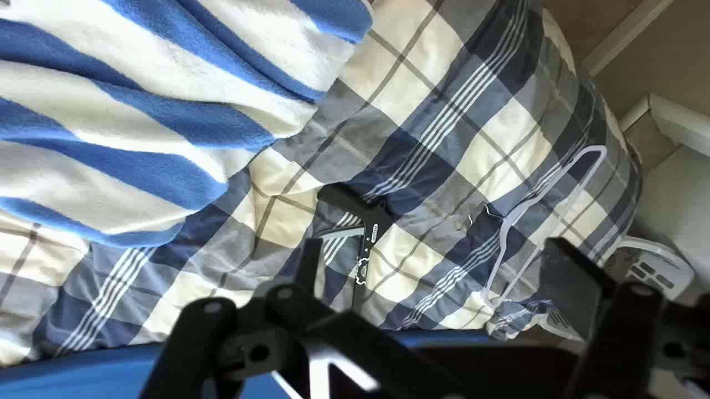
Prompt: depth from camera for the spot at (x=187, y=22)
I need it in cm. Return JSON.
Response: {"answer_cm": 42.3}

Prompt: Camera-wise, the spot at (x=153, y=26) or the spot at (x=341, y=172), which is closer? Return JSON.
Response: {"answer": "spot at (x=153, y=26)"}

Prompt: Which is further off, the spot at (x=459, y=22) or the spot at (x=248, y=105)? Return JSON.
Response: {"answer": "spot at (x=459, y=22)"}

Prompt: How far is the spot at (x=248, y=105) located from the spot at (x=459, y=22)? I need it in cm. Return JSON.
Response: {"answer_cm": 32.8}

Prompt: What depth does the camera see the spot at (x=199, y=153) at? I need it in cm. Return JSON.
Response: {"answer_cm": 49.3}

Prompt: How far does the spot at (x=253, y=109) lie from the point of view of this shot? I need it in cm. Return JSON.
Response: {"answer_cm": 49.6}

